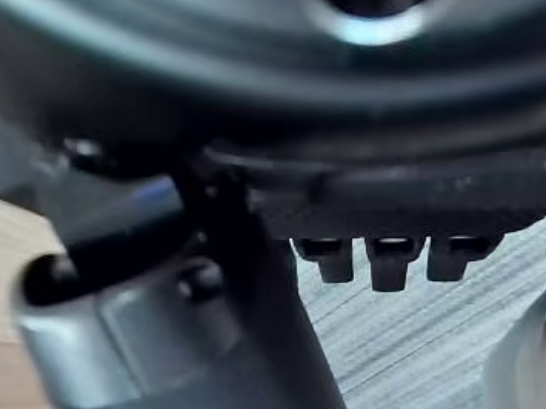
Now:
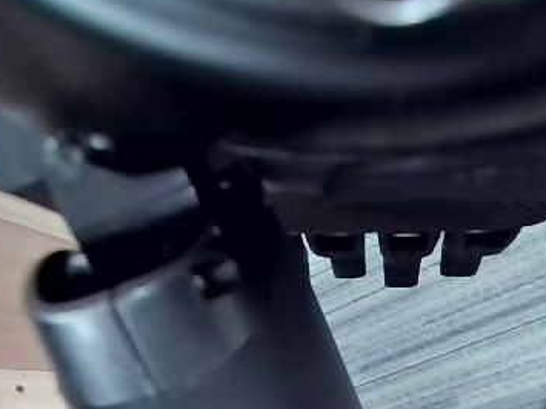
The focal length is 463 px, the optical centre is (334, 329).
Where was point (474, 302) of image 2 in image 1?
[383, 330]
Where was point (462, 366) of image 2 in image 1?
[381, 390]
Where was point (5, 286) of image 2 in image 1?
out of view
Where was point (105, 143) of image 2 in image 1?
on the gripper
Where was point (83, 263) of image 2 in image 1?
on the gripper
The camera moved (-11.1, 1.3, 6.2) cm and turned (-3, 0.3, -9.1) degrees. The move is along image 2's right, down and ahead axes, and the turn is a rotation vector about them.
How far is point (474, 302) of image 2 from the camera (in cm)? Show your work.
Match in image 1: (383, 330)
Lens distortion: small
Without the rotation = (383, 330) rotated by (3, -0.3, 9.1) degrees = (382, 313)
Disparity in x = 382 − 474 = -92 px
Pixels from centre = 382 − 334 = 48 px
Depth = (focal length × move right − pixels from centre × move ahead) / disparity = (463 × (-11.1) − 48 × 6.2) / (-92) = (-5139.3 − 297.6) / (-92) = -5436.9 / (-92) = 59.1 cm
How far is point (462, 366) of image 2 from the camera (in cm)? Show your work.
Match in image 1: (381, 390)
Lens distortion: small
Without the rotation = (381, 390) rotated by (3, -0.3, 9.1) degrees = (370, 372)
Disparity in x = 370 − 462 = -92 px
Pixels from centre = 370 − 334 = 36 px
Depth = (focal length × move right − pixels from centre × move ahead) / disparity = (463 × (-11.1) − 36 × 6.2) / (-92) = (-5139.3 − 223.2) / (-92) = -5362.5 / (-92) = 58.3 cm
